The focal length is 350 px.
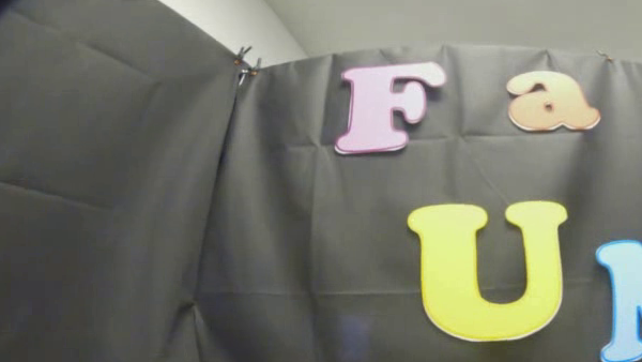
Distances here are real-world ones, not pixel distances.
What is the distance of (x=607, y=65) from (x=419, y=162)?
0.803 m

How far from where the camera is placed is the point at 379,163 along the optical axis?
845 mm

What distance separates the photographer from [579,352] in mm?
461

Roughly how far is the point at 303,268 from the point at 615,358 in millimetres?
760

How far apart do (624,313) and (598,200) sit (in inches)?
12.18

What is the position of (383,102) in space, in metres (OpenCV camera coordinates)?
(0.164, -0.258, 0.942)

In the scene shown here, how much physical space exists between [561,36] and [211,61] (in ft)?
8.097

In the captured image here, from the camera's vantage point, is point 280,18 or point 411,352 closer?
point 411,352

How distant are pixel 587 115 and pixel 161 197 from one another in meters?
1.139

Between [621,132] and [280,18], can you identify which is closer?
[621,132]

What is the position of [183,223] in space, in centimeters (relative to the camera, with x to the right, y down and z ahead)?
(-37.0, 10.5, 85.7)

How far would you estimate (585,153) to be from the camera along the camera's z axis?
670 mm

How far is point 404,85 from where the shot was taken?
970 millimetres

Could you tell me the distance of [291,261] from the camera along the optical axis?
78.5cm

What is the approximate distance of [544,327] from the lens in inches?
20.50

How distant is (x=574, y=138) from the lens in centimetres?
70.0

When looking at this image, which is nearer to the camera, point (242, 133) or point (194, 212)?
point (194, 212)

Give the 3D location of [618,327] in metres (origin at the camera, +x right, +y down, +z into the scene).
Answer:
(0.623, 0.320, 0.450)

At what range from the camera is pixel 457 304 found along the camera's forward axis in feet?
1.963

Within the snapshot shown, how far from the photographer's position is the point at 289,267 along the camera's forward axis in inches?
30.60

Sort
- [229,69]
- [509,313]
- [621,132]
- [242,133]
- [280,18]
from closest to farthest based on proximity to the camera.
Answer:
[509,313], [621,132], [242,133], [229,69], [280,18]

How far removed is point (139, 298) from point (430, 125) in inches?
33.63

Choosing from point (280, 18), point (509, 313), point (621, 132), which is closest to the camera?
point (509, 313)
